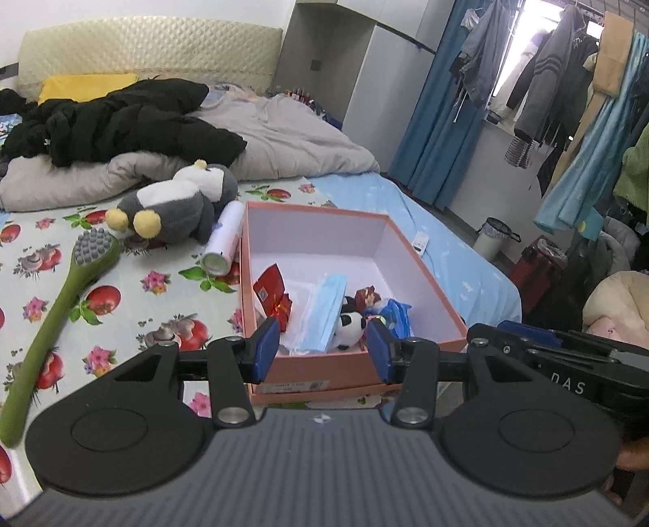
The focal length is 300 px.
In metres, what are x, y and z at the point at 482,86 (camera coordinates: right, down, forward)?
(0.823, -0.872, 1.237)

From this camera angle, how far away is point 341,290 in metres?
0.49

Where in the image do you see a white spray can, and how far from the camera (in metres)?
[223,243], 0.545 metres

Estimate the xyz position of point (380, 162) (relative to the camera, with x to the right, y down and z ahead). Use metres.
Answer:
(0.501, -0.820, 2.569)

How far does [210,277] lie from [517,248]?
2.29m

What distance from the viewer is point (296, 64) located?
1.97 metres

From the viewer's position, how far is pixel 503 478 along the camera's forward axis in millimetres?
35

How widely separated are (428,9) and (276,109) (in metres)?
1.61

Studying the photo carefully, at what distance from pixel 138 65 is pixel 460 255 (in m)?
2.02

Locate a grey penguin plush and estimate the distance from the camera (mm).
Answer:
[178, 206], 512 mm

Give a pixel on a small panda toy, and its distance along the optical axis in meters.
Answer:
(350, 326), 0.456 meters

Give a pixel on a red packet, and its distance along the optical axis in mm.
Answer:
[269, 288], 421 mm

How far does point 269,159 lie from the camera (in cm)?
87.2

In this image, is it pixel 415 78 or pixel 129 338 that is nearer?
pixel 129 338

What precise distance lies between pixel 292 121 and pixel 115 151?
0.78 meters

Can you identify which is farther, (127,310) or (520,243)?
(520,243)

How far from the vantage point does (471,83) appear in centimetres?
126.2

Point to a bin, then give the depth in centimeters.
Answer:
[492, 237], 199.8 centimeters

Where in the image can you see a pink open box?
(422, 267)

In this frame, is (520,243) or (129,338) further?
(520,243)

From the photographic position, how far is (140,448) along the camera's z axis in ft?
0.14

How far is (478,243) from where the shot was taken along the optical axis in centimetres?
211.1

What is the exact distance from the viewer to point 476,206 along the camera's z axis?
2.29 metres
